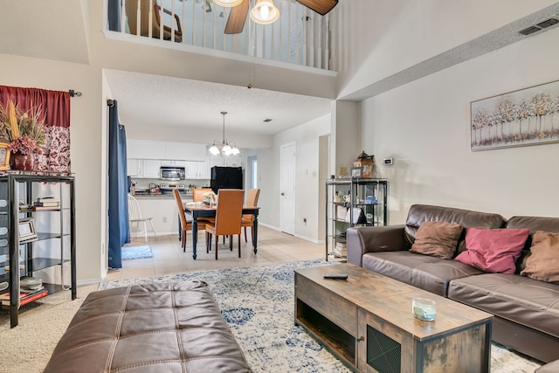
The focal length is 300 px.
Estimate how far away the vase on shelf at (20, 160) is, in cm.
246.9
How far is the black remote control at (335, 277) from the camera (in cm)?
210.9
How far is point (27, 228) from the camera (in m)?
2.56
